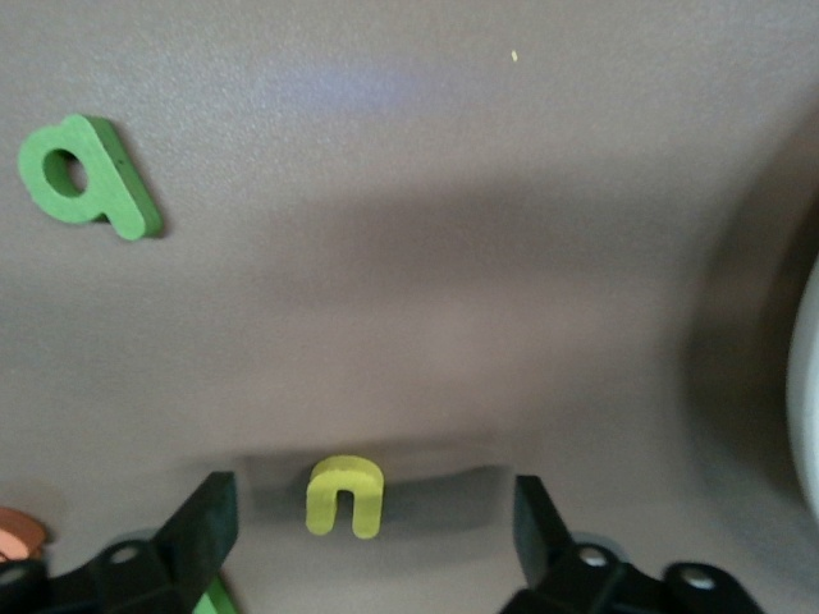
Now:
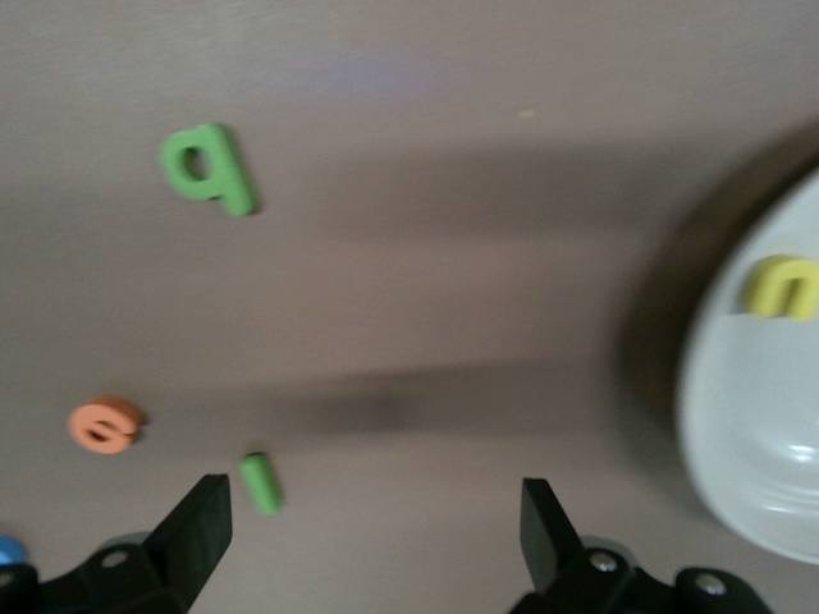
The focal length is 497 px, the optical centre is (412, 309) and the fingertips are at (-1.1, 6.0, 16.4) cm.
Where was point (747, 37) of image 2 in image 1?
out of view
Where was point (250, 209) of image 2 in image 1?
[150, 230]
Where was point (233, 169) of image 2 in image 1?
[118, 174]
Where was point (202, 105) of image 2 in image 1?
[76, 91]
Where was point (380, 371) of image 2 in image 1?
[361, 442]
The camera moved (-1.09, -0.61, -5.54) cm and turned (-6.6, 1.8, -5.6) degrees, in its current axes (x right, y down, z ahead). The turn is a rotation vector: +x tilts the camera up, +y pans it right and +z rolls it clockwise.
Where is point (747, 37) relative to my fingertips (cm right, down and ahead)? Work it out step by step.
Same point in image 1: out of view, so can't triangulate
Depth: about 16.1 cm
Right of the camera: about 11.0 cm
Down from the camera: about -8.9 cm
Offset = (right, down, depth) - fingertips = (11.0, -8.9, 16.1) - (-1.1, 6.0, 16.4) = (12.1, -14.9, -0.3) cm
Would closing now pinch that exact spot? no
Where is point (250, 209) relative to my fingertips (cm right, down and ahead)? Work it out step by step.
Same point in image 1: (150, 230)
Lens distortion: small
With the camera's turn undone = (150, 230) rotated by (6.6, -1.8, 5.6) degrees = (134, 141)
Disparity in x = 134 - 250 = -116 px
Pixels from centre = 134 - 412 = -278 px
Depth = (focal length * move right - pixels from centre * move ahead) / disparity = (497 * (-1.09) - (-278) * (-5.54)) / (-116) = (-541.73 - 1540.12) / (-116) = -2081.85 / (-116) = 17.9 cm
Right of the camera = (x - centre x) * depth / focal length = (250 - 412) * 17.9 / 497 = -5.8 cm
Down from the camera = (y - centre y) * depth / focal length = (209 - 309) * 17.9 / 497 = -3.6 cm
Offset = (right, down, depth) - fingertips = (-5.8, -3.6, 17.9) - (-1.1, 6.0, 16.4) = (-4.7, -9.6, 1.5) cm
Would closing now pinch that exact spot? no
